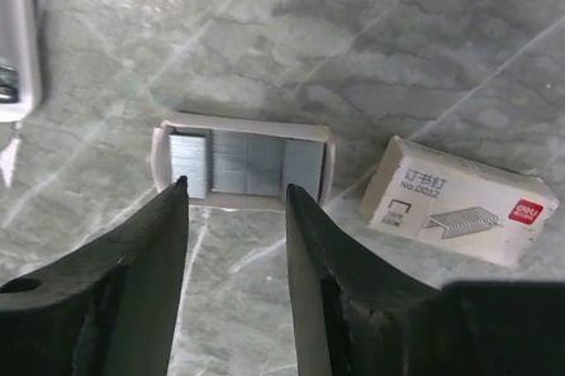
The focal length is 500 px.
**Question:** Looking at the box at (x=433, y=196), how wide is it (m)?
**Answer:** 0.031 m, roughly.

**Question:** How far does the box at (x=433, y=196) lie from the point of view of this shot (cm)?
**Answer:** That's 16.1 cm.

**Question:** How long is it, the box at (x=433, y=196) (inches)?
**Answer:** It measures roughly 2.2 in.

